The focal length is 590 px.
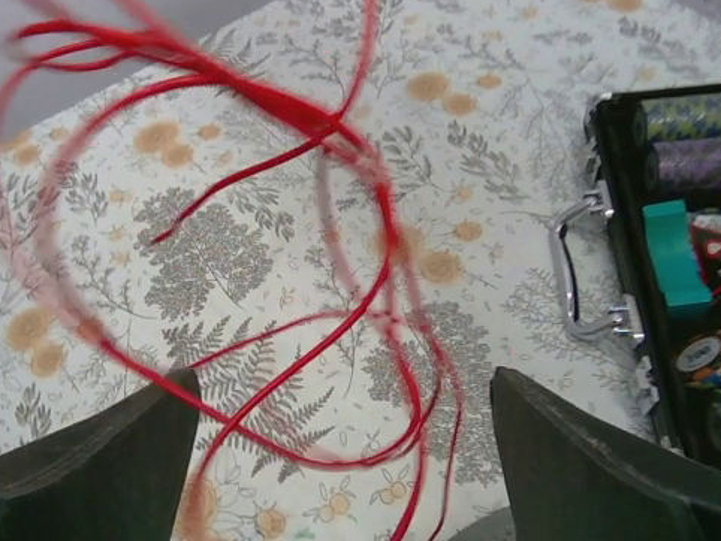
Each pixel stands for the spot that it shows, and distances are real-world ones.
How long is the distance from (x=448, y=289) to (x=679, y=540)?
0.36 metres

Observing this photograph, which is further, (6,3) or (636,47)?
(6,3)

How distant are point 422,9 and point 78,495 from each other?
2.079ft

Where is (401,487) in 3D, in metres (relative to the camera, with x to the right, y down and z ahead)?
(0.025, 0.132, 0.349)

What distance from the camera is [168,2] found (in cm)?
67.5

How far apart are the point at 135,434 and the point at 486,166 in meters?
0.43

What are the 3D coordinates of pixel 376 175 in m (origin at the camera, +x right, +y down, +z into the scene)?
(0.013, -0.079, 0.501)

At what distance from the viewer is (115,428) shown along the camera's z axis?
9.8 cm

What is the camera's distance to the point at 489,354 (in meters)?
0.39

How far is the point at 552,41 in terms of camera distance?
566 mm

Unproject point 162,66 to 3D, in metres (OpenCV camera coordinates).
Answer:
(-0.216, -0.222, 0.648)

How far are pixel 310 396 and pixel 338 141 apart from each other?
0.801 feet

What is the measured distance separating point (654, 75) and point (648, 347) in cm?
29.1

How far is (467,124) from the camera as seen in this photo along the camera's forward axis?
1.704 feet

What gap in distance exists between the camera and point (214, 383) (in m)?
0.41

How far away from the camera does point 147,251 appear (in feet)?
1.62

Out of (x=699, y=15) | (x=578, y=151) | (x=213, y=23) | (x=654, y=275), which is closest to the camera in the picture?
(x=654, y=275)

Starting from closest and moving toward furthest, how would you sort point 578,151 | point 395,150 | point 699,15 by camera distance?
1. point 578,151
2. point 395,150
3. point 699,15

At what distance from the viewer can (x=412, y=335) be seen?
1.340ft

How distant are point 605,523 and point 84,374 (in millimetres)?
428

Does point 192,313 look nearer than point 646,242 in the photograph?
No

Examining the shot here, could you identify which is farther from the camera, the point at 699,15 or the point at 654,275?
the point at 699,15

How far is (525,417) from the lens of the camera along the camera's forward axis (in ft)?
0.39
